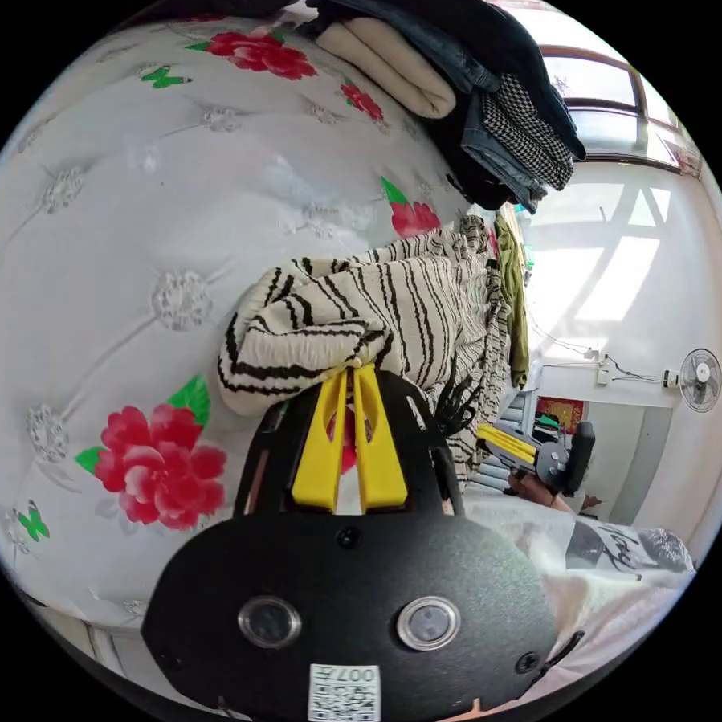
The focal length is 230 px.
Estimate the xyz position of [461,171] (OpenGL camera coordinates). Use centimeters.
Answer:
(24.2, 44.9, -39.8)

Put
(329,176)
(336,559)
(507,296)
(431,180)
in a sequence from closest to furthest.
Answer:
(336,559)
(329,176)
(431,180)
(507,296)

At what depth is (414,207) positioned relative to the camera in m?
0.270

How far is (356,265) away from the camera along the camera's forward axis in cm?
17.8

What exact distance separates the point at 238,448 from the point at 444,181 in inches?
21.32

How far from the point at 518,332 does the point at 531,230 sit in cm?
148.6

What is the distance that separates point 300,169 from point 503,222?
3.301 ft

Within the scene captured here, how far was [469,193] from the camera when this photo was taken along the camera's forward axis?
46.1 centimetres

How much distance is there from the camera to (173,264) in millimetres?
101

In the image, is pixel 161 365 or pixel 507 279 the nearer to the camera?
pixel 161 365

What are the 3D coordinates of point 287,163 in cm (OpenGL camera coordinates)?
(-6.0, 16.4, -14.0)

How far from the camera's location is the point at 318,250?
0.162m

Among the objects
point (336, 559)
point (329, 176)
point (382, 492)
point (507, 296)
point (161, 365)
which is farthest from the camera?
point (507, 296)

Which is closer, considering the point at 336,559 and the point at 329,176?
the point at 336,559

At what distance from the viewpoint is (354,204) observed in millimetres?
190

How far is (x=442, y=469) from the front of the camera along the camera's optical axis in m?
0.070

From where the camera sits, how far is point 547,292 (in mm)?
1411

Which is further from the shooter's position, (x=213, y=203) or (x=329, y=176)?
(x=329, y=176)

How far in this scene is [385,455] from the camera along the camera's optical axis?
0.074m

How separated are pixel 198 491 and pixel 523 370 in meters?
0.995

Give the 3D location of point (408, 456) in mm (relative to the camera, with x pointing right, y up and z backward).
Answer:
(16, -33, -73)

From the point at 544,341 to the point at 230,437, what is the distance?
80.39 inches

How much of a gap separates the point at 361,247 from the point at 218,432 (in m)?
0.187
